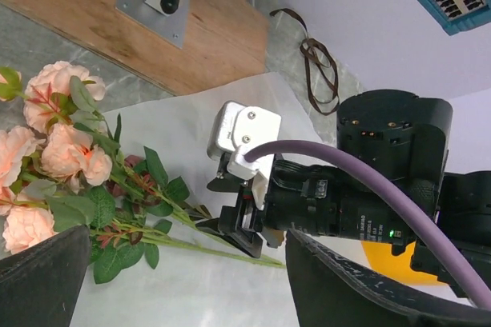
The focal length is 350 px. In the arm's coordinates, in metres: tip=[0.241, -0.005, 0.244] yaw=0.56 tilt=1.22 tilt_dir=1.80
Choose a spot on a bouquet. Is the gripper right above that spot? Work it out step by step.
Bouquet: at (53, 177)
Where the gripper would land: (29, 249)
Gap right in the picture ≈ 0.001 m
Gap up in the picture ≈ 0.061 m
Picture right, in the arm's axes = (cos(yaw), sin(yaw)) = (cos(0.56), sin(0.56)) = (0.847, 0.531)
Picture up, in the arm's axes = (-sin(yaw), cos(yaw)) = (-0.531, 0.847)
Move = gap right × picture right + gap up × picture up = 0.001 × (0.847, 0.531) + 0.061 × (-0.531, 0.847) = (-0.032, 0.052) m
Target = tip + move = (0.241, -0.005) + (-0.032, 0.052) = (0.209, 0.047) m
Length of the move = √((-0.032)² + 0.052²) = 0.061 m
Lined up (within 0.02 m)? 0.061 ≥ 0.02, so no
